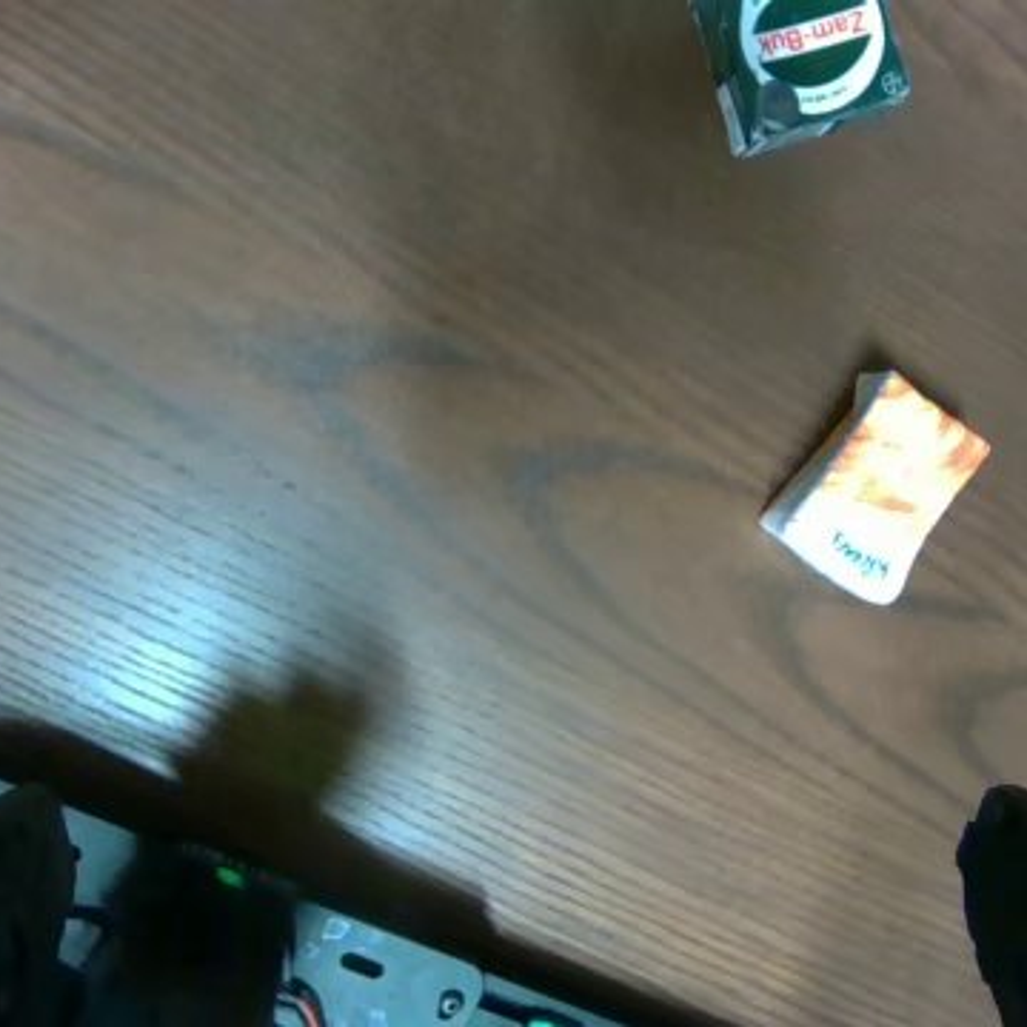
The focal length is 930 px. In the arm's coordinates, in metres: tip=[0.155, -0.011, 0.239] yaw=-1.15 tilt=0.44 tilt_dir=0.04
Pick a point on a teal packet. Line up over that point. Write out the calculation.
Teal packet: pixel (808, 69)
Where the gripper would land: (387, 569)
Gap right in the image ≈ 0.144 m
Gap up in the image ≈ 0.179 m
Image right, in the arm's axes = (cos(yaw), sin(yaw)) = (cos(-1.15), sin(-1.15)) = (0.408, -0.913)
Image up, in the arm's axes = (-sin(yaw), cos(yaw)) = (0.913, 0.408)
Move = gap right * image right + gap up * image up = 0.144 * (0.408, -0.913) + 0.179 * (0.913, 0.408) = (0.222, -0.058) m
Goal = tip + move = (0.155, -0.011) + (0.222, -0.058) = (0.377, -0.069) m
Length of the move = sqrt(0.222^2 + (-0.058)^2) = 0.229 m
Lined up before the move (within 0.02 m)? 0.229 >= 0.02, so no
